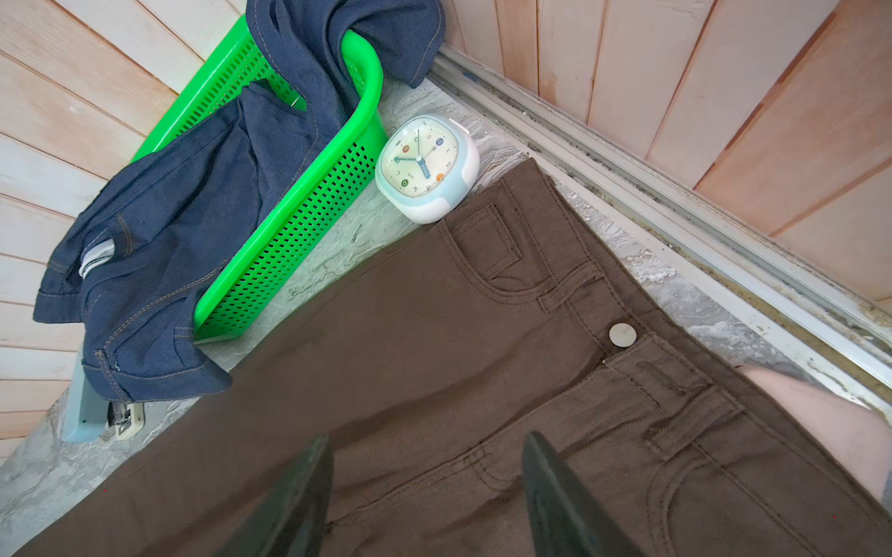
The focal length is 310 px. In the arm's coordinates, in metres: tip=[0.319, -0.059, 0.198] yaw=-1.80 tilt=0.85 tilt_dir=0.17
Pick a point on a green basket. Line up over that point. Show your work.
Green basket: at (339, 175)
Spot straight below the gripper: (508, 403)
Offset right in the image ≈ -0.140 m
Offset up in the image ≈ 0.198 m
Image right, in the arm's axes = (cos(yaw), sin(yaw)) = (cos(-1.80), sin(-1.80)) = (-0.227, -0.974)
Image up, in the arm's axes = (-sin(yaw), cos(yaw)) = (0.974, -0.227)
Move = offset right · image right + offset up · image up = -0.140 · (-0.227, -0.974) + 0.198 · (0.974, -0.227) = (0.225, 0.091) m
New position = tip + move = (0.319, -0.059) + (0.225, 0.091) = (0.544, 0.032) m
Distance to move = √(0.225² + 0.091²) = 0.243 m
Lined up before moving (within 0.02 m)? 0.243 ≥ 0.02, so no
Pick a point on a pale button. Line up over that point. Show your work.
Pale button: at (624, 335)
Spot straight below the gripper: (508, 403)
Offset right in the image ≈ 0.086 m
Offset up in the image ≈ 0.045 m
Image right, in the arm's axes = (cos(yaw), sin(yaw)) = (cos(-1.80), sin(-1.80)) = (-0.227, -0.974)
Image up, in the arm's axes = (-sin(yaw), cos(yaw)) = (0.974, -0.227)
Move = offset right · image right + offset up · image up = 0.086 · (-0.227, -0.974) + 0.045 · (0.974, -0.227) = (0.024, -0.094) m
New position = tip + move = (0.319, -0.059) + (0.024, -0.094) = (0.343, -0.153) m
Distance to move = √(0.024² + (-0.094)²) = 0.097 m
Lined up before moving (within 0.02 m)? 0.097 ≥ 0.02, so no
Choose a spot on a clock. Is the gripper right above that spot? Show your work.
Clock: at (429, 161)
Spot straight below the gripper: (508, 403)
Offset right in the image ≈ -0.058 m
Offset up in the image ≈ 0.211 m
Image right, in the arm's axes = (cos(yaw), sin(yaw)) = (cos(-1.80), sin(-1.80)) = (-0.227, -0.974)
Image up, in the arm's axes = (-sin(yaw), cos(yaw)) = (0.974, -0.227)
Move = offset right · image right + offset up · image up = -0.058 · (-0.227, -0.974) + 0.211 · (0.974, -0.227) = (0.219, 0.009) m
New position = tip + move = (0.319, -0.059) + (0.219, 0.009) = (0.538, -0.050) m
Distance to move = √(0.219² + 0.009²) = 0.219 m
Lined up (within 0.02 m)? 0.219 ≥ 0.02, so no
